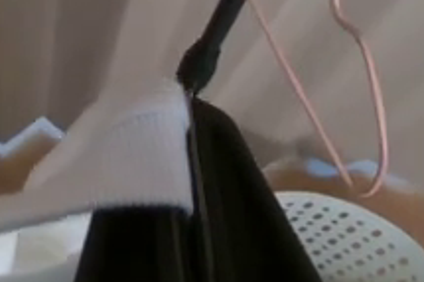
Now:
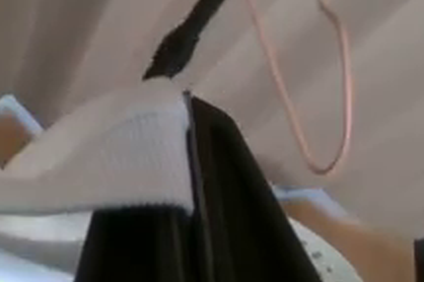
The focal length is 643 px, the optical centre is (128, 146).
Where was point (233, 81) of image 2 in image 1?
[256, 81]
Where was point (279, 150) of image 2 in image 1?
[318, 136]
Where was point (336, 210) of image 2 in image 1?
[388, 179]
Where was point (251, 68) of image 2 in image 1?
[276, 61]
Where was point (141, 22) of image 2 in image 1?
[158, 34]
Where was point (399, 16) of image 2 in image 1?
out of view
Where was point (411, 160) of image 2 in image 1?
out of view
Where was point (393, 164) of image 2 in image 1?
out of view
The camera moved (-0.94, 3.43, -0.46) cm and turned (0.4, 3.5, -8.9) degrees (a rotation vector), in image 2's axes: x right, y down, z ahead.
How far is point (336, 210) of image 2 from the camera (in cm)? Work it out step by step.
In image 1: (388, 179)
Lens distortion: small
Corrected for the turn = (388, 179) rotated by (-0.4, -3.5, 8.9) degrees = (335, 219)
Shift in y = 219 - 210 = 9 px, too small to triangulate
Depth ≈ 159.0 cm
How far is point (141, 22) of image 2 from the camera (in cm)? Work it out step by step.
In image 1: (158, 34)
Lens distortion: small
Corrected for the turn = (158, 34) rotated by (-0.4, -3.5, 8.9) degrees = (135, 42)
Shift in y = 42 - 22 = 20 px
Pixels from centre = 42 - 146 = -104 px
Depth = (focal length · move down - pixels from centre · move ahead) / shift = (643 · 3.43 - (-104) · (-0.46)) / 20 = (2205.49 - 47.84) / 20 = 2157.65 / 20 = 107.9 cm
